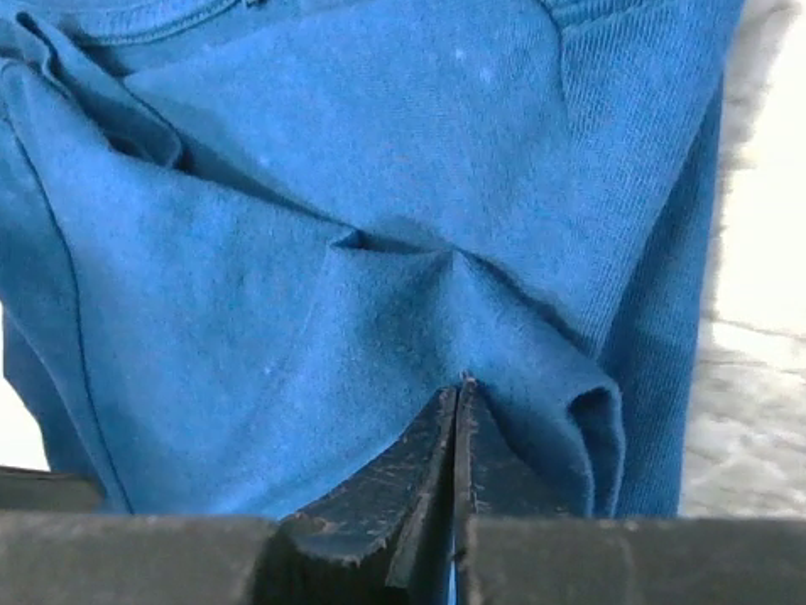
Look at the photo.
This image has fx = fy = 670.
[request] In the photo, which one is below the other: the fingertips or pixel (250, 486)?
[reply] pixel (250, 486)
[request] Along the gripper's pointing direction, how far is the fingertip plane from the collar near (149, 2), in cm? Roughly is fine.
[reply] ~11 centimeters
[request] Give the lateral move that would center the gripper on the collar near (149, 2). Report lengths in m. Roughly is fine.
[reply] 0.09 meters to the left
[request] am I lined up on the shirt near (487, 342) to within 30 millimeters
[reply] yep
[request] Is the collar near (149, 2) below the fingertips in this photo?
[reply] nope
